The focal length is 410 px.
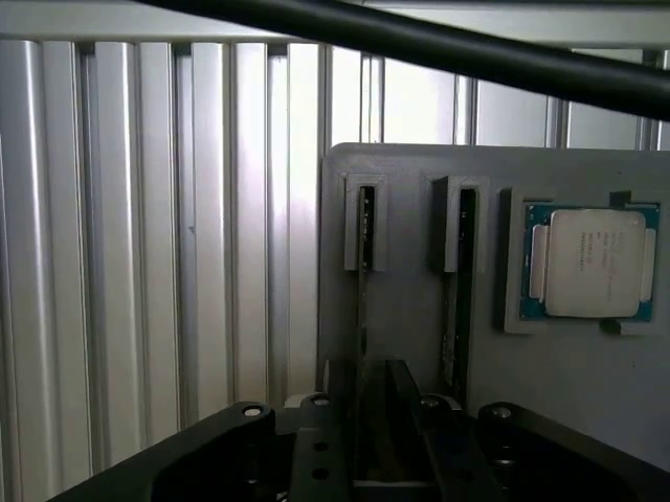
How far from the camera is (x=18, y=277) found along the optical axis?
184mm

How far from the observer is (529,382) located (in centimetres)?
17.6

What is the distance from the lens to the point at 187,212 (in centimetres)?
18.4

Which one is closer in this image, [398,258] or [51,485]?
[398,258]

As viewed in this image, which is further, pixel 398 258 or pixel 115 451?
pixel 115 451

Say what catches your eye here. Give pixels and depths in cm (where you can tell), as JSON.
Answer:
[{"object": "ram", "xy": [363, 303]}, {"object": "square processor chip", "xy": [590, 261], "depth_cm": 15.8}, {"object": "matt grey plastic holder", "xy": [409, 303], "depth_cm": 17.2}]

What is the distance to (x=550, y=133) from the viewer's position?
0.178 metres

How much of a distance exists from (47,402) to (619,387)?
0.257m

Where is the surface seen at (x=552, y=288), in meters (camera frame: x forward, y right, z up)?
(0.159, 0.085, -0.013)

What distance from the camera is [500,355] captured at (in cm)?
17.5

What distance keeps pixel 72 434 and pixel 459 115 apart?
228 millimetres

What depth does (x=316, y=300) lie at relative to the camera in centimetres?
18.4

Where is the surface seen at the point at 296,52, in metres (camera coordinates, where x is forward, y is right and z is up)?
(0.177, -0.016, 0.088)

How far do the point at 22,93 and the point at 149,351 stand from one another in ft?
0.414

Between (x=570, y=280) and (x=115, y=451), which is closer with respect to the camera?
(x=570, y=280)

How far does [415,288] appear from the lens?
0.172 m

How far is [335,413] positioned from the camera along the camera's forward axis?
0.105 meters

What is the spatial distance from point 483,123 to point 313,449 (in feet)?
0.494
